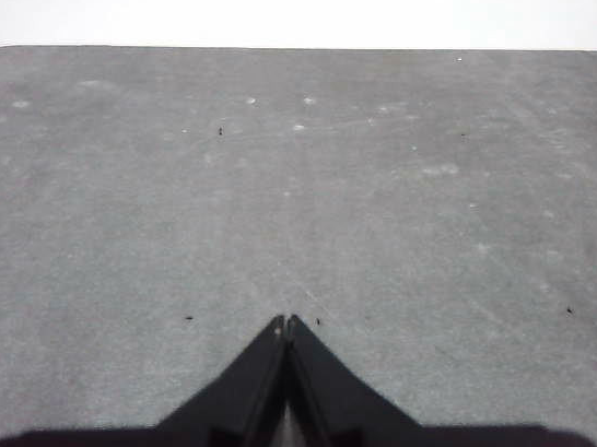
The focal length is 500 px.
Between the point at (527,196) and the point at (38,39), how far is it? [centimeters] Roughly 64.4 centimeters.
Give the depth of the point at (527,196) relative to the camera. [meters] Roughly 0.395 meters.
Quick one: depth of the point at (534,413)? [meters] Roughly 0.235 meters.
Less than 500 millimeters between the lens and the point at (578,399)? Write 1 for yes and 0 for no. 1
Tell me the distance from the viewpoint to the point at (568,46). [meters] Roughly 0.725 meters.
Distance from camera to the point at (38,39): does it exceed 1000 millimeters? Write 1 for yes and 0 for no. 0
